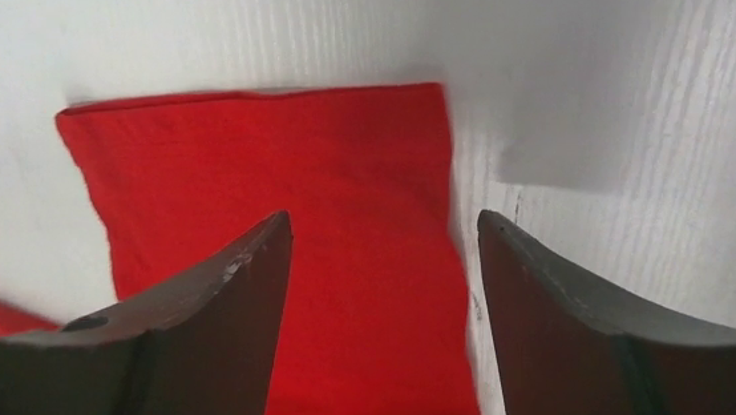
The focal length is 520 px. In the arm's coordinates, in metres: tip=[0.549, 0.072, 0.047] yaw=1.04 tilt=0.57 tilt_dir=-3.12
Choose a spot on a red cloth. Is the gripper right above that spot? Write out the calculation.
Red cloth: at (373, 394)
Spot straight below the gripper: (409, 185)
Gap right in the image ≈ -0.015 m
Gap up in the image ≈ -0.103 m
Image right, in the arm's axes = (cos(yaw), sin(yaw)) = (cos(1.04), sin(1.04)) = (0.506, 0.862)
Image up, in the arm's axes = (-sin(yaw), cos(yaw)) = (-0.862, 0.506)
Move = gap right × image right + gap up × image up = -0.015 × (0.506, 0.862) + (-0.103) × (-0.862, 0.506) = (0.081, -0.065) m
New position = tip + move = (0.549, 0.072) + (0.081, -0.065) = (0.630, 0.007) m
Length of the move = √(0.081² + (-0.065)²) = 0.104 m
Lined up (within 0.02 m)? 0.104 ≥ 0.02, so no
